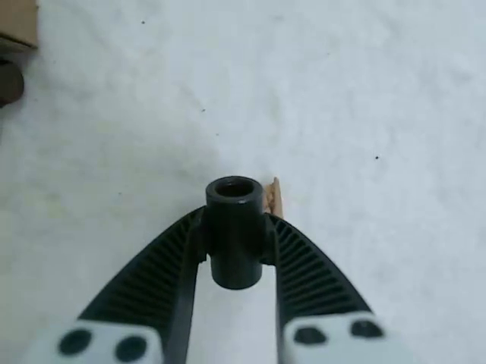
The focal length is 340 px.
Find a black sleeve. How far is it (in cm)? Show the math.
Location: (235, 236)
Opposite edges: (234, 176), (234, 290)
Size in pixels = 290 − 176 = 114 px
Physical size ≈ 4.1 cm
Depth = focal length × physical size / size in pixels = 340 × 4.1 / 114 = 12.2 cm
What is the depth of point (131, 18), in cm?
13.2
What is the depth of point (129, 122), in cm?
13.7
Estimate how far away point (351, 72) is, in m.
0.138
